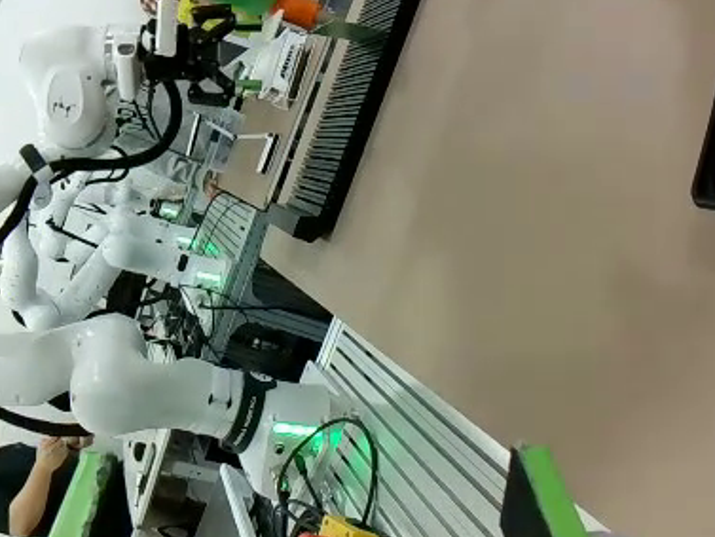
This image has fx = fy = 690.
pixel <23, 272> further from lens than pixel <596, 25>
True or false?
true
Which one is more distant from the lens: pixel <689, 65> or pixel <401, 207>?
pixel <401, 207>
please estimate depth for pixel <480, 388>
19.2 in
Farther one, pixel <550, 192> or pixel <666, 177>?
pixel <550, 192>
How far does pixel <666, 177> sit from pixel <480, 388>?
7.9 in
